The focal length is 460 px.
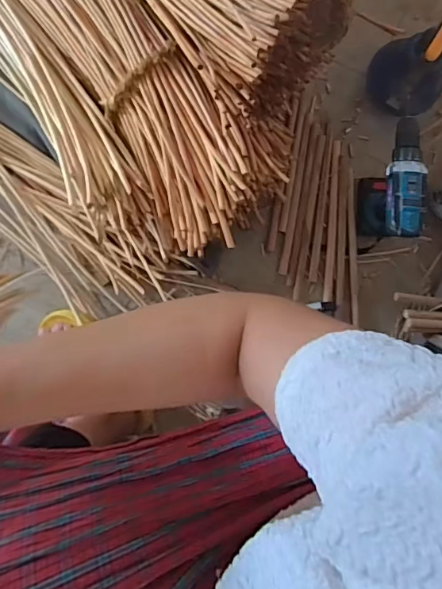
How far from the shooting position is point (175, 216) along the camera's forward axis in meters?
0.681

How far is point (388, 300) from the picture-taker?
2.755 feet

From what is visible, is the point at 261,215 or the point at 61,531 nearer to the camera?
the point at 61,531

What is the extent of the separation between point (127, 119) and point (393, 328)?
0.586 meters

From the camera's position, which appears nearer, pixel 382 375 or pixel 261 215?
pixel 382 375

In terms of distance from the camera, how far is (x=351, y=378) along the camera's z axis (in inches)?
9.71

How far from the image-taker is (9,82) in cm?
80.0

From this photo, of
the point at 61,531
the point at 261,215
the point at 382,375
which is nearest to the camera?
the point at 382,375

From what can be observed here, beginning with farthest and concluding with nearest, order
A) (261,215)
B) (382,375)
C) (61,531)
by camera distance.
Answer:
1. (261,215)
2. (61,531)
3. (382,375)

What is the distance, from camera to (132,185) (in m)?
0.731

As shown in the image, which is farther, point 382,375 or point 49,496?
point 49,496

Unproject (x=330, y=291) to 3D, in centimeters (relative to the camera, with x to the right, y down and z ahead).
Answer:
(20.3, -1.6, 83.7)

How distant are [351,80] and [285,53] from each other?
326 mm

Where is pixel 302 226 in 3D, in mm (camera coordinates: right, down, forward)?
(153, -134, 828)

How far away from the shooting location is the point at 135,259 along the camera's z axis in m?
0.792

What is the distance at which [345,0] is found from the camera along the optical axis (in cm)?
51.6

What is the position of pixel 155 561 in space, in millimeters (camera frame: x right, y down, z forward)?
(-45, 199, 432)

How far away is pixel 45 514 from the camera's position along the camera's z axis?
460 mm

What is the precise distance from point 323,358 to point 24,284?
0.713 m

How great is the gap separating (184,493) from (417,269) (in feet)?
1.933

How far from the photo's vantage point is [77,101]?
73.2 centimetres

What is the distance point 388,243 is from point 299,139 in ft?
0.849

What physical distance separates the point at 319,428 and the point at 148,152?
0.561 meters
